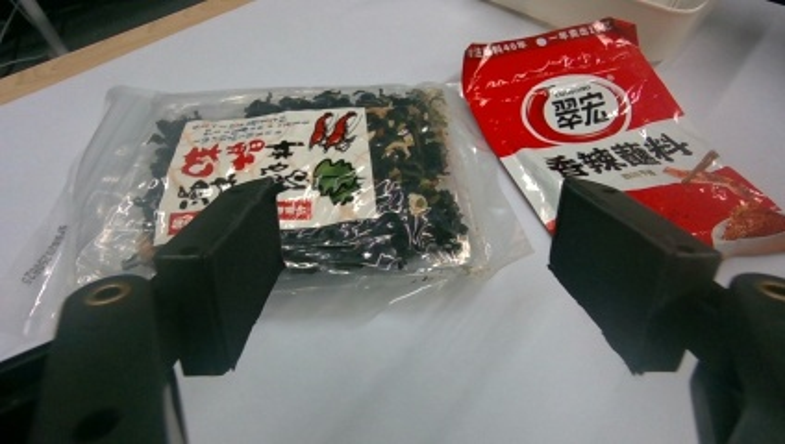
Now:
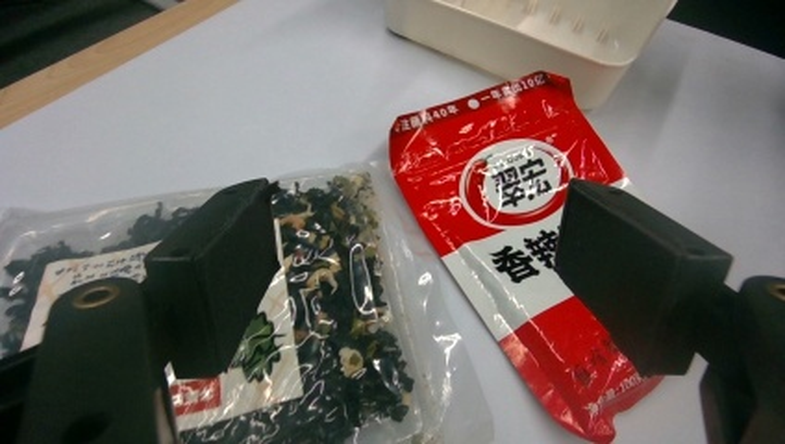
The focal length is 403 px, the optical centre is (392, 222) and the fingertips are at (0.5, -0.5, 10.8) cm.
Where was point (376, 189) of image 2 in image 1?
[448, 101]
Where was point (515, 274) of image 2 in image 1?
[566, 174]
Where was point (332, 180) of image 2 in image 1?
[410, 91]
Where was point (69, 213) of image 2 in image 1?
[201, 95]
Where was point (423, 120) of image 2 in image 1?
[494, 51]
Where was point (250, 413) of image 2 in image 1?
[335, 224]
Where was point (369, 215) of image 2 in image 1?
[440, 117]
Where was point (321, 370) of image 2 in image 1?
[393, 203]
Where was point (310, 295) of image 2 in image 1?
[387, 157]
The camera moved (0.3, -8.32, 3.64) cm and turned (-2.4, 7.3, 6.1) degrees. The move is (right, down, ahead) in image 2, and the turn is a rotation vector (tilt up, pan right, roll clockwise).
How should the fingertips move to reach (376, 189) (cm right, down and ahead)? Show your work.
Match in image 1: (448, 101)
Lens distortion: small
With the camera's turn undone = (448, 101) rotated by (2.4, -7.3, -6.1) degrees = (383, 81)
Parallax in y = 81 - 189 = -108 px
Pixels from centre = 81 - 222 = -141 px
Depth = (focal length · move down - pixels from centre · move ahead) / parallax = (403 · (-8.32) - (-141) · 3.64) / (-108) = (-3352.96 - (-513.24)) / (-108) = -2839.72 / (-108) = 26.3 cm
Right of the camera = (x - centre x) · depth / focal length = (376 - 392) · 26.3 / 403 = -1.0 cm
Down from the camera = (y - centre y) · depth / focal length = (189 - 222) · 26.3 / 403 = -2.2 cm
Offset = (right, down, depth) - fingertips = (-1.0, -2.2, 26.3) - (0.5, -0.5, 10.8) = (-1.5, -1.7, 15.5) cm
Would the fingertips close on that exact spot? no
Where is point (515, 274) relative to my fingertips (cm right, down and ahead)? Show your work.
Match in image 1: (566, 174)
Lens distortion: small
With the camera's turn undone = (566, 174) rotated by (2.4, -7.3, -6.1) degrees = (502, 144)
Parallax in y = 144 - 274 = -130 px
Pixels from centre = 144 - 222 = -78 px
Depth = (focal length · move down - pixels from centre · move ahead) / parallax = (403 · (-8.32) - (-78) · 3.64) / (-130) = (-3352.96 - (-283.92)) / (-130) = -3069.04 / (-130) = 23.6 cm
Right of the camera = (x - centre x) · depth / focal length = (515 - 392) · 23.6 / 403 = 7.2 cm
Down from the camera = (y - centre y) · depth / focal length = (274 - 222) · 23.6 / 403 = 3.0 cm
Offset = (right, down, depth) - fingertips = (7.2, 3.0, 23.6) - (0.5, -0.5, 10.8) = (6.7, 3.5, 12.8) cm
Would the fingertips close on that exact spot? no
